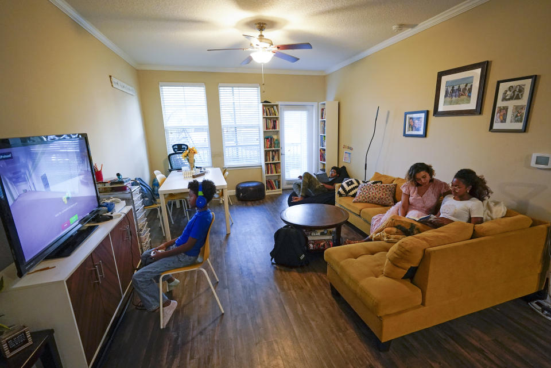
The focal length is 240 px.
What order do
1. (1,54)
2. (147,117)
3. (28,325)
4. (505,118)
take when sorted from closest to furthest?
(28,325) → (1,54) → (505,118) → (147,117)

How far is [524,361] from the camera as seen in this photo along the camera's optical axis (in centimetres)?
158

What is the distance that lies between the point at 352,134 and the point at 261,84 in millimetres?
2336

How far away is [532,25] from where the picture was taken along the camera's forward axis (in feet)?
6.81

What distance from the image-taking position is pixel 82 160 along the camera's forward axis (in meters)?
2.04

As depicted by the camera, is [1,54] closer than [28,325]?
No

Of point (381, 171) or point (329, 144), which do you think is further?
point (329, 144)

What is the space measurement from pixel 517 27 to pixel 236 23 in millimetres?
2837

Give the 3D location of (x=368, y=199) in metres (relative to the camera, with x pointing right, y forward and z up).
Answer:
(1.32, 3.42, -0.22)

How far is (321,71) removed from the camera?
5727mm

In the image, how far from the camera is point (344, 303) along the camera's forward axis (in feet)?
7.08

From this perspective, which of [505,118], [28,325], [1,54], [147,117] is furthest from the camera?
[147,117]

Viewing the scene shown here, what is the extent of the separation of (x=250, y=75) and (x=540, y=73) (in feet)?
15.0

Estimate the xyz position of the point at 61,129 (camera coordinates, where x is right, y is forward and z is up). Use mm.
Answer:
(-1960, 2195, 503)

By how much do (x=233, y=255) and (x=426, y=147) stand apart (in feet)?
9.61

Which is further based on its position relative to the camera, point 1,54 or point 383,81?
point 383,81

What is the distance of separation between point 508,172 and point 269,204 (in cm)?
360

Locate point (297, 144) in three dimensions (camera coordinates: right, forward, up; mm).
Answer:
(541, 6020, 988)

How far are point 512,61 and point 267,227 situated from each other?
3.36m

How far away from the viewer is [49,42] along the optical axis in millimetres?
2115

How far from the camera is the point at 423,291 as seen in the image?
1649mm

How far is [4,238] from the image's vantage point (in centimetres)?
149

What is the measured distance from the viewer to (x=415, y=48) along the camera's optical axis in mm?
3254
